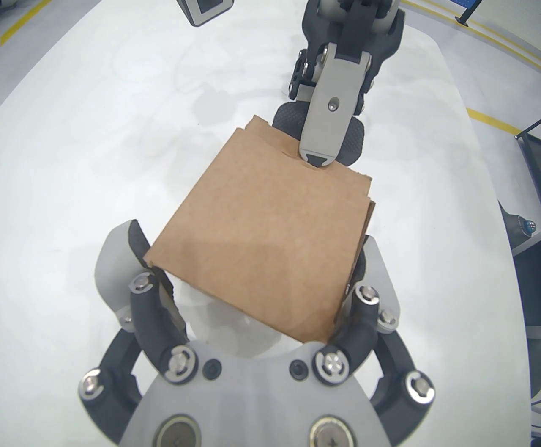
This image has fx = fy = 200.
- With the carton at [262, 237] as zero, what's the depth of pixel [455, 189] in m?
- Around 0.146 metres deeper.
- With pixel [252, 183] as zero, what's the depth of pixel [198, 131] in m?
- Around 0.099 metres deeper.
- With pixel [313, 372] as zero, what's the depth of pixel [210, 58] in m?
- Around 0.184 metres deeper.
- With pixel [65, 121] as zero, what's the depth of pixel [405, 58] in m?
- Around 0.144 metres deeper.
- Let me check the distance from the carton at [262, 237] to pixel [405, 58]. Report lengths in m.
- Best guess: 0.457 metres.
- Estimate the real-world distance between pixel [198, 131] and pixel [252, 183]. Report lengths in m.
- That's roughly 0.136 metres.
